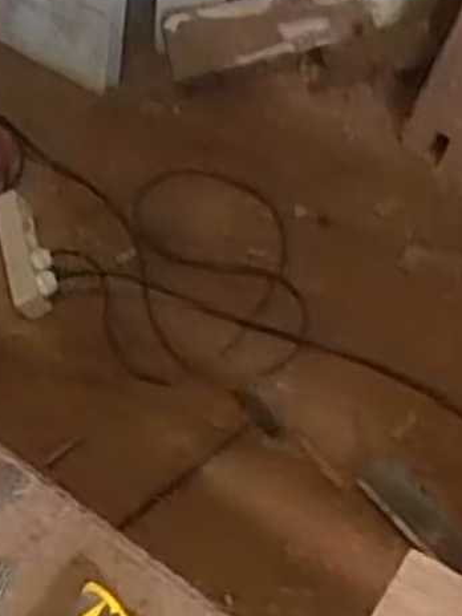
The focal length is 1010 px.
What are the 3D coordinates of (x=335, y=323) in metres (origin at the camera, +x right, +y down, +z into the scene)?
(0.145, 0.022, 1.415)

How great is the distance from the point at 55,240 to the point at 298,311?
36.9 centimetres

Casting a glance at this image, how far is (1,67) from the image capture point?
1668 mm

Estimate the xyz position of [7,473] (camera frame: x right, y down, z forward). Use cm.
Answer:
(-12.8, 9.5, 57.1)

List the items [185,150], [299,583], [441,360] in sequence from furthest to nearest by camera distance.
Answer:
1. [185,150]
2. [441,360]
3. [299,583]

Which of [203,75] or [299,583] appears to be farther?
[203,75]

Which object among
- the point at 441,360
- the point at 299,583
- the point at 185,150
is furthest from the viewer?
the point at 185,150

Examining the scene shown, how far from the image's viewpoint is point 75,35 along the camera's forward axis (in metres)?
1.604

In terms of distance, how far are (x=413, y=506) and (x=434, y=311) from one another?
0.287 metres

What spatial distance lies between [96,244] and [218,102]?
0.357 meters

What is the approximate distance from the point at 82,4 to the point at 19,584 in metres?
1.205

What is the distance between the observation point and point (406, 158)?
1.547 metres

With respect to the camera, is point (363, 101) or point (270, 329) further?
point (363, 101)

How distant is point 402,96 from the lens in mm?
1582

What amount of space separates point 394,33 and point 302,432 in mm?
697

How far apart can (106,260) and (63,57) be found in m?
0.379

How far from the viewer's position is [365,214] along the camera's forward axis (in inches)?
59.58

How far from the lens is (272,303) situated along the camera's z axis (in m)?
1.438

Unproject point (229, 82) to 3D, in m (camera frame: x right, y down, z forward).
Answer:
(-0.004, -0.366, 1.701)

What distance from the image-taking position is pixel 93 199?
153.0 centimetres

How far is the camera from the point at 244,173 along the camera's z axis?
1551 millimetres

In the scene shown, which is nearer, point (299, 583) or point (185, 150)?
point (299, 583)

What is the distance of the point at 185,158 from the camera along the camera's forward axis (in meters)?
1.580
